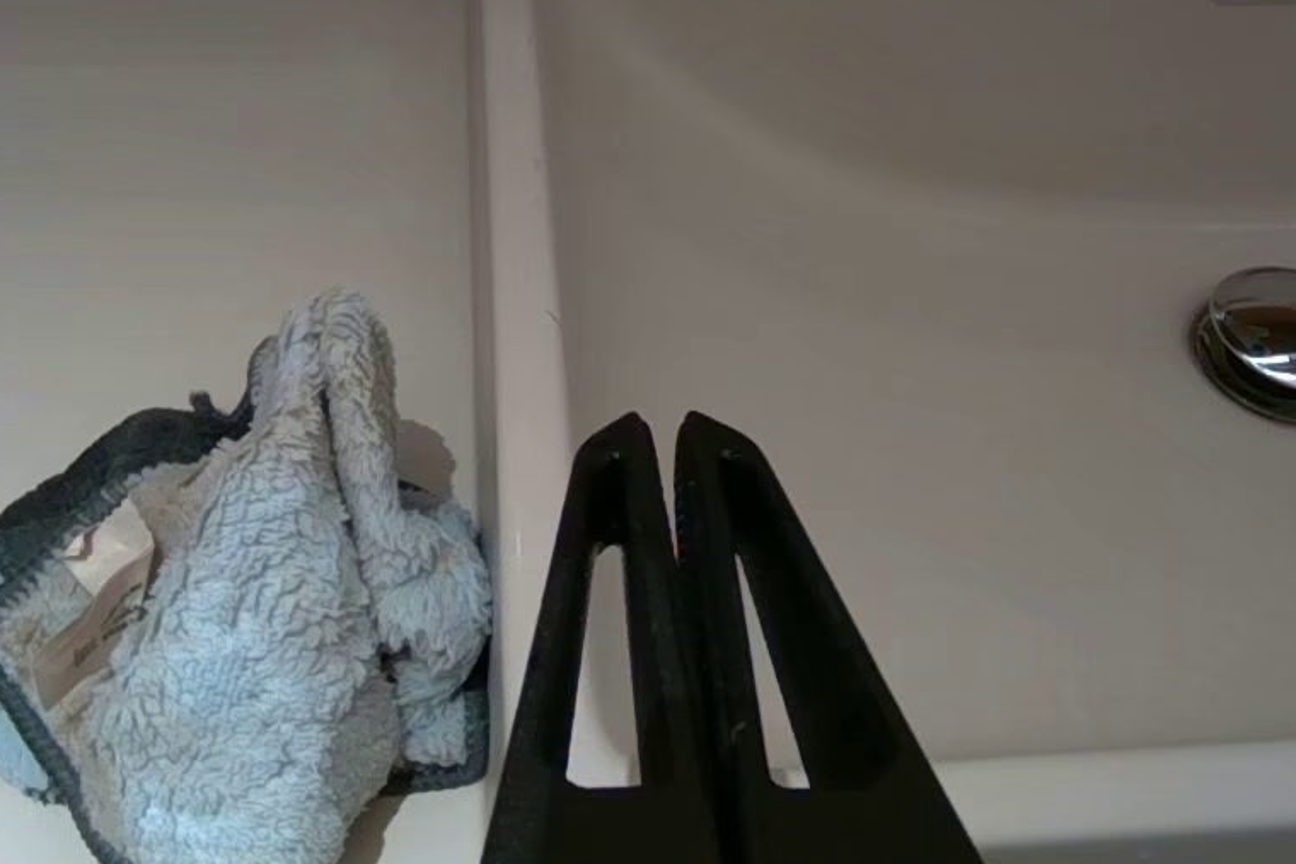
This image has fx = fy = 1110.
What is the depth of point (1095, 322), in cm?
40.4
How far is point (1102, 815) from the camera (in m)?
0.183
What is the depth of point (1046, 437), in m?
0.365
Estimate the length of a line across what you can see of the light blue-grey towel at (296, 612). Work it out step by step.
Real size: about 11.7 cm
Opposite edges: (19, 792), (461, 506)
Apparent size = sqrt((461 - 19)^2 + (792 - 506)^2) = 526 px
